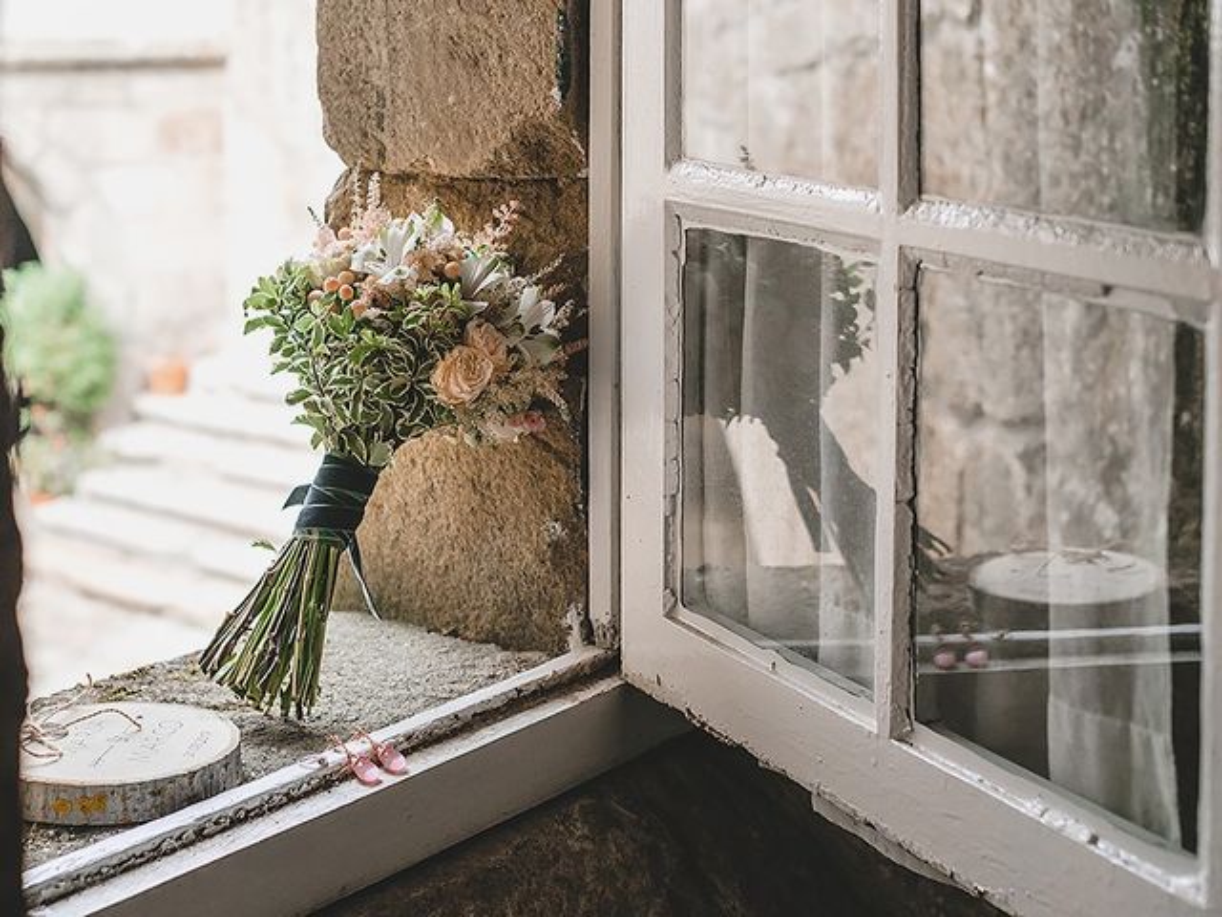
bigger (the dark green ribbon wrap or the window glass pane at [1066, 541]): window glass pane
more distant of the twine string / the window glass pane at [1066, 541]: twine string
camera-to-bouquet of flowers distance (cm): 182
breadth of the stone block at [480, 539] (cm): 17
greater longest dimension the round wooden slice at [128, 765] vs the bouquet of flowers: bouquet of flowers
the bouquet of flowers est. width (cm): 21
